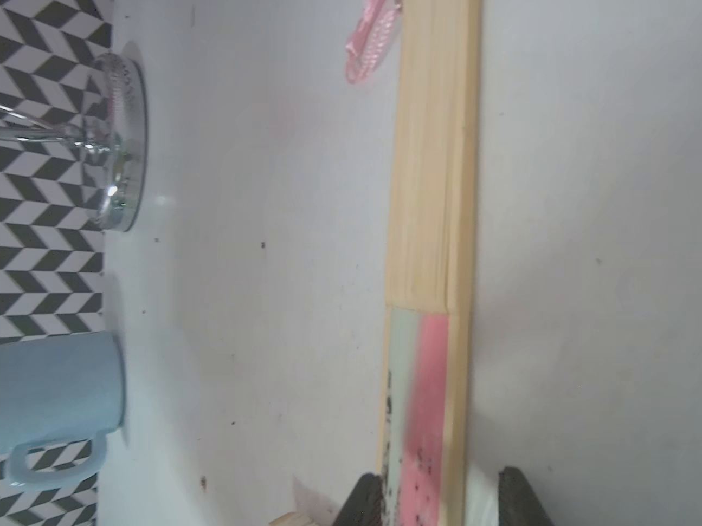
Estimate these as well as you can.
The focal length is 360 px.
<question>To reach the pink-paper fan at x=433, y=172 in this image, which way should the blue mug at x=55, y=386 go vertically?
1: up 2: down</question>
<answer>1</answer>
<question>In the wrist camera image, does the pink-paper fan at x=433, y=172 need to be moved right or left to be at the blue mug at x=55, y=386?
1: left 2: right</question>
<answer>1</answer>
<question>Camera-relative depth: does the pink-paper fan at x=433, y=172 move closer or farther to get to the blue mug at x=55, y=386?
1: farther 2: closer</question>
<answer>1</answer>
